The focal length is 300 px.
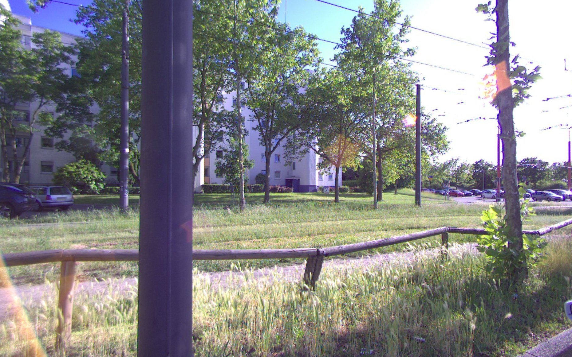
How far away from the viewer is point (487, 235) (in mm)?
4539

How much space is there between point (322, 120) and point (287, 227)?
21347 mm

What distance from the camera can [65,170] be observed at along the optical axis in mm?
31666

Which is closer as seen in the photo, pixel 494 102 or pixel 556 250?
pixel 494 102

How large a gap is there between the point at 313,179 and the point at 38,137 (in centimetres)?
3790

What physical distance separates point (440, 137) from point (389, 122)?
6.78m

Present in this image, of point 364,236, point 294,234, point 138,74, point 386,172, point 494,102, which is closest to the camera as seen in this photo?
point 138,74

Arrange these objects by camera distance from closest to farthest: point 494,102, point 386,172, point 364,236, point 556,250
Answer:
point 494,102 → point 556,250 → point 364,236 → point 386,172

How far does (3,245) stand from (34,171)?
35.9m

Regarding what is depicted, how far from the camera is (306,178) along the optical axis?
5165 centimetres

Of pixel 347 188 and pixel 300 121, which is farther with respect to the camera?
pixel 347 188

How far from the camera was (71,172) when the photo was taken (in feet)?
105

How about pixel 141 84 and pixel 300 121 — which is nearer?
pixel 141 84

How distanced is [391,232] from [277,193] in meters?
30.0

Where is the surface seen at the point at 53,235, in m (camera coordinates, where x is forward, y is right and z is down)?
(7.86, -6.05, 1.42)

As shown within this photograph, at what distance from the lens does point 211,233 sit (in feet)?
26.6

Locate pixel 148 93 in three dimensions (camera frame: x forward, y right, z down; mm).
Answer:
(1799, -811, -482)

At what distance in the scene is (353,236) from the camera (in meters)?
7.93

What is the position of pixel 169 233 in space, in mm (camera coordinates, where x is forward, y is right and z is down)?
(7732, -2982, 1351)

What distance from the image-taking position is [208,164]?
46.0 m

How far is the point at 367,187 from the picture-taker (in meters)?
49.3

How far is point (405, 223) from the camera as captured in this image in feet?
35.4

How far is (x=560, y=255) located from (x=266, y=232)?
6.18 meters
